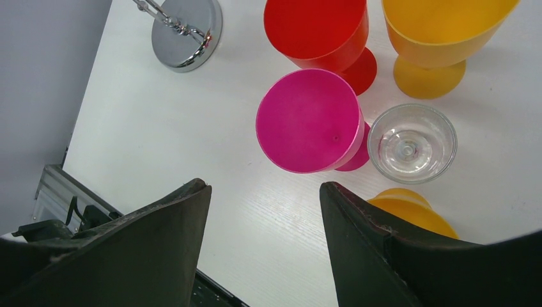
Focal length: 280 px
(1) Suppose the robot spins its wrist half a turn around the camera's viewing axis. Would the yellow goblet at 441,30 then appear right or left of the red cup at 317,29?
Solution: left
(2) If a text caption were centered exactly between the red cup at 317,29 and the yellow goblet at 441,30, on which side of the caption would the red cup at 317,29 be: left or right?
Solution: left
